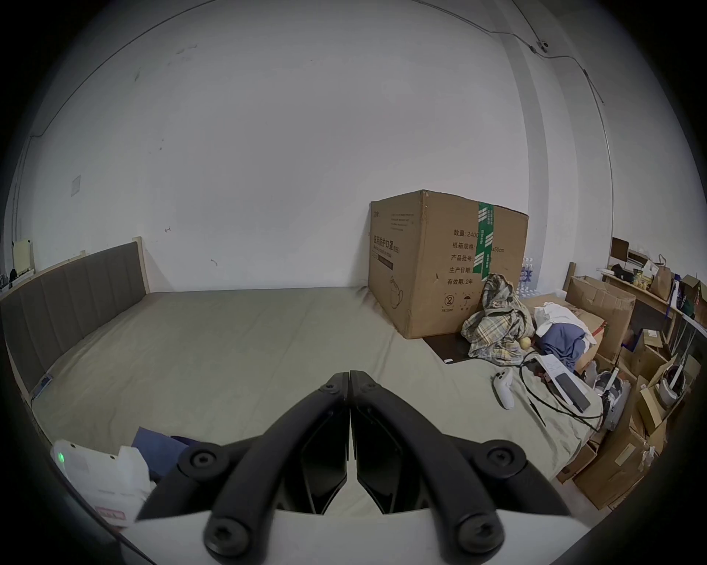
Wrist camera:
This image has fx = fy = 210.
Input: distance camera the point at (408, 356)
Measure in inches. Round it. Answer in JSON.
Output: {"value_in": 24}
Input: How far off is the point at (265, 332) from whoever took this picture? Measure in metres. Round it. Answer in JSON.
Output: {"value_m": 0.69}
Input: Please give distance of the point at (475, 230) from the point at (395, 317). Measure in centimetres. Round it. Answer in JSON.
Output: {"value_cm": 44}
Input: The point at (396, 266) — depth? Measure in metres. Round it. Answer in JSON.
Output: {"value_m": 0.80}
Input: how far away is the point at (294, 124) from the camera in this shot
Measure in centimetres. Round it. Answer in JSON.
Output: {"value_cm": 91}
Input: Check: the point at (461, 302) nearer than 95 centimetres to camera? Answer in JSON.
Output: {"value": true}
